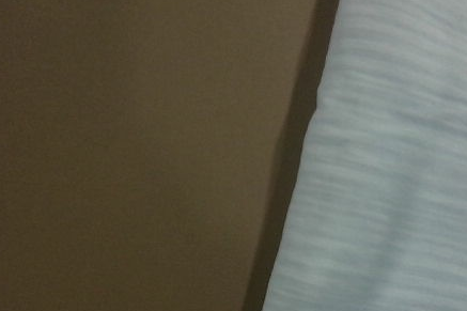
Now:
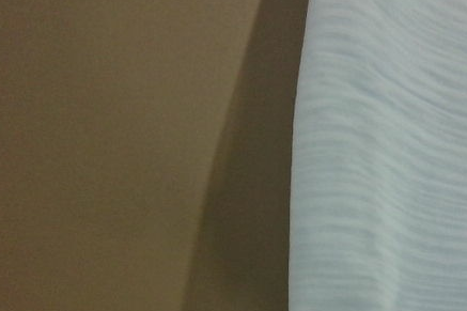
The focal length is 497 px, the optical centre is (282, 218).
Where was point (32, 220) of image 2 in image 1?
[14, 277]
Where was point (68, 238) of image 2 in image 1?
[59, 300]
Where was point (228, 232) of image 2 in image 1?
[258, 291]
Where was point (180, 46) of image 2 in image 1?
[202, 60]
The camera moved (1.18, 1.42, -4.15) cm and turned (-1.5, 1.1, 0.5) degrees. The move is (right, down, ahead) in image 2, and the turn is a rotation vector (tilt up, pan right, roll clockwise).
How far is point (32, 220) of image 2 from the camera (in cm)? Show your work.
In image 1: (14, 277)
Lens distortion: small
Corrected for the turn = (14, 277) rotated by (1.5, -1.1, -0.5) degrees = (3, 267)
Shift in y = 267 - 220 = 47 px
Pixels from centre = 267 - 218 = 49 px
Depth = (focal length · move down - pixels from centre · move ahead) / shift = (497 · 1.42 - 49 · (-4.15)) / 47 = (705.74 - (-203.35)) / 47 = 909.09 / 47 = 19.3 cm
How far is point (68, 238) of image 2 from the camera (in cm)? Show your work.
In image 1: (59, 300)
Lens distortion: small
Corrected for the turn = (59, 300) rotated by (1.5, -1.1, -0.5) degrees = (49, 289)
Shift in y = 289 - 238 = 51 px
Pixels from centre = 289 - 218 = 71 px
Depth = (focal length · move down - pixels from centre · move ahead) / shift = (497 · 1.42 - 71 · (-4.15)) / 51 = (705.74 - (-294.65)) / 51 = 1000.39 / 51 = 19.6 cm
